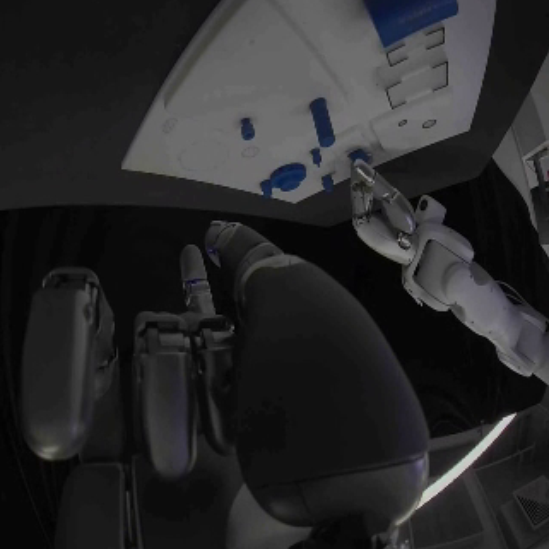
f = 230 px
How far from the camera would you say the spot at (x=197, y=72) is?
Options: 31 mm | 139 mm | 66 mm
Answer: 139 mm
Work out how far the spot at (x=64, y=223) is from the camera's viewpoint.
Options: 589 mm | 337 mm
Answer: 589 mm
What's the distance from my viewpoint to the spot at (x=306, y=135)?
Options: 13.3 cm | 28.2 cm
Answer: 28.2 cm
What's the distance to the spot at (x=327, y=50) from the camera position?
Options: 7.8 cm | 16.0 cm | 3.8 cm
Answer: 16.0 cm
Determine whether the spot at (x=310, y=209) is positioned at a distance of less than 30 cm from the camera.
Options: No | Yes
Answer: No
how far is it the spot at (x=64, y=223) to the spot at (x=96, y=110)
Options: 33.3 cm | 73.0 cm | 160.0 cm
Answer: 73.0 cm
